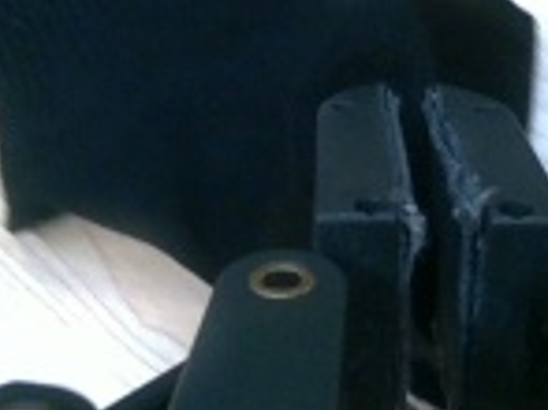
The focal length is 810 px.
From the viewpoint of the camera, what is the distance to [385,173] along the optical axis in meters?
0.085

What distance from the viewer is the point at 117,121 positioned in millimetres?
188

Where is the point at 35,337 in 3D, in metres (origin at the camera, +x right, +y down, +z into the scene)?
(-0.049, 0.027, 0.177)

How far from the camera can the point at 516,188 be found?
8.1cm

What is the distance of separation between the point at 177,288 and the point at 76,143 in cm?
4.3

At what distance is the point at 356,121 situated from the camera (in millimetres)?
100

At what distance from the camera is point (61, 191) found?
7.28 inches

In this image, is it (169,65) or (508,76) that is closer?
(508,76)

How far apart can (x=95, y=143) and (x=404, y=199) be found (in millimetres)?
120

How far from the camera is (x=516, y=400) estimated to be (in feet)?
0.271

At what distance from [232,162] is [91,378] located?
0.172ft

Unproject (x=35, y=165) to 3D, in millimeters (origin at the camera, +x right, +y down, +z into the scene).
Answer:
(-54, -9, 189)

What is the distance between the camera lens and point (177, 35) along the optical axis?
0.193 metres

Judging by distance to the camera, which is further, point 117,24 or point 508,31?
point 117,24

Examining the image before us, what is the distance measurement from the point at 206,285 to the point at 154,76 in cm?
5.2

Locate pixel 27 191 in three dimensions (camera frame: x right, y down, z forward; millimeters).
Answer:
(-55, -3, 187)

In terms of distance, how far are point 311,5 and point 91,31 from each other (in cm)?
5.5

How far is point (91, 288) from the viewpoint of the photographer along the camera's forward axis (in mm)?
177

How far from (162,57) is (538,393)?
0.437 ft

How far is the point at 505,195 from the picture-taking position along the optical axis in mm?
79
